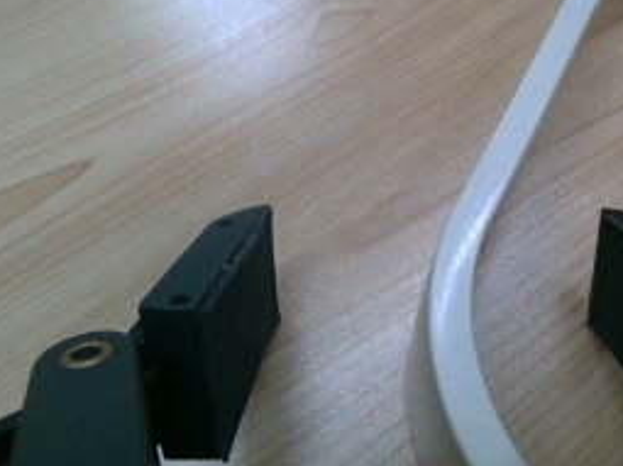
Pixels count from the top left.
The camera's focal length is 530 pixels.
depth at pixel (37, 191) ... 13 cm
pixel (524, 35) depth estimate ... 14 cm
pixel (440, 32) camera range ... 14 cm
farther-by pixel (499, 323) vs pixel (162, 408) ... 3 cm
